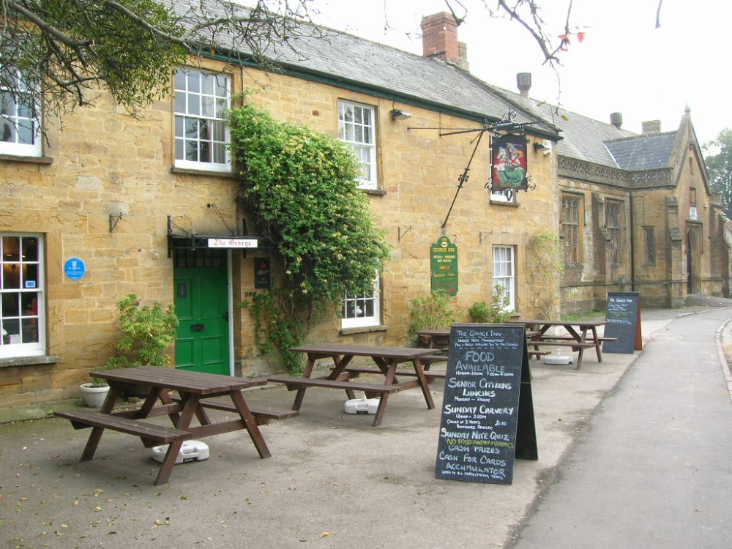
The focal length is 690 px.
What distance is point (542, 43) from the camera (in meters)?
4.93

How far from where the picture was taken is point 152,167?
33.4 ft

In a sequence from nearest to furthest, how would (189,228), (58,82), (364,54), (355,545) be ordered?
(355,545)
(58,82)
(189,228)
(364,54)

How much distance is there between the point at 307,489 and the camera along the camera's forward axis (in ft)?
18.9

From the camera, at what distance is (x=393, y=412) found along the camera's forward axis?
355 inches

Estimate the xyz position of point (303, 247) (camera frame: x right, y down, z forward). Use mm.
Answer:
(-1008, -430, 11047)

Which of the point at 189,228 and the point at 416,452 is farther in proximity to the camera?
the point at 189,228

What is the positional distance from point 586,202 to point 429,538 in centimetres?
2689

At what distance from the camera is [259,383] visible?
21.8ft

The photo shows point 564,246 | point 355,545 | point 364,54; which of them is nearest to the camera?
point 355,545

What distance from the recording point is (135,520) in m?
4.98

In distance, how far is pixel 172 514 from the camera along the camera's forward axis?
512cm

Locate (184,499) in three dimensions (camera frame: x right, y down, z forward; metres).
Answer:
(-1.44, 1.79, 5.44)

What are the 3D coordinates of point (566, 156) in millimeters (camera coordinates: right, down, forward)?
(8364, -4921, 28547)

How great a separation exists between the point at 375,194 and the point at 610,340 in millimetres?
5799

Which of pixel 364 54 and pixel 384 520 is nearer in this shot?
pixel 384 520

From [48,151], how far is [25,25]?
6.74 ft

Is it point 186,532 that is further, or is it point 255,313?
point 255,313

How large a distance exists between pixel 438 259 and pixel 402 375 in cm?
584

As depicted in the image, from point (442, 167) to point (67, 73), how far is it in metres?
8.12

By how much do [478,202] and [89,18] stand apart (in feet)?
36.9

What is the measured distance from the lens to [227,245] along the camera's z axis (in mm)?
10367

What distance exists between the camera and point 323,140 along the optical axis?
1165 cm
